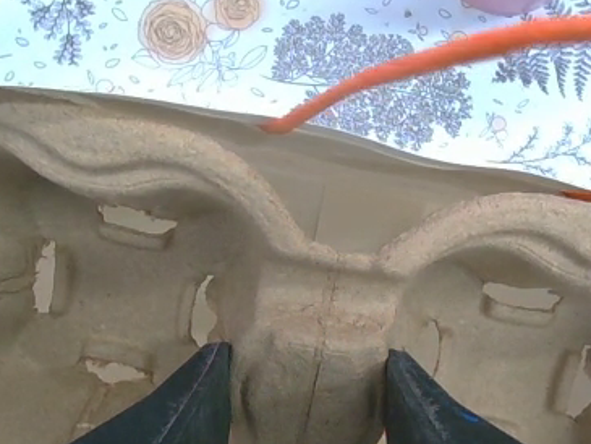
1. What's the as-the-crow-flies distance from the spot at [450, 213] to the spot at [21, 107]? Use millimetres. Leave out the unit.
87
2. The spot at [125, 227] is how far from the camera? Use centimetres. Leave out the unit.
16.4
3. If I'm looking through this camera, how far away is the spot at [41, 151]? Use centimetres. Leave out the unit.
12.9
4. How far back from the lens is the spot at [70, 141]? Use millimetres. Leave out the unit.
127
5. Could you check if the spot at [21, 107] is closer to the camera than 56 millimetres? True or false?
false
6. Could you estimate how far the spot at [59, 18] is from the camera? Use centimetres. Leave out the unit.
37.6
